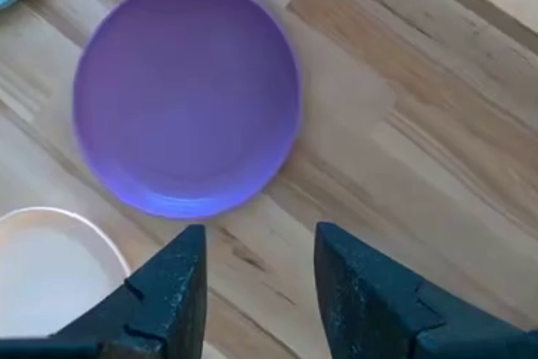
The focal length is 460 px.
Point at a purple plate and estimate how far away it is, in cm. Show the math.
Pixel: (189, 81)
Endpoints: (74, 100), (300, 100)
Size in pixels = 300 − 74 = 226 px
True size ≈ 19.6 cm
Depth = focal length × true size ÷ size in pixels = 460 × 19.6 ÷ 226 = 39.9 cm
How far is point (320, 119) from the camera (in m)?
0.378
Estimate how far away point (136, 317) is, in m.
0.063
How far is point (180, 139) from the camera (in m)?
0.405
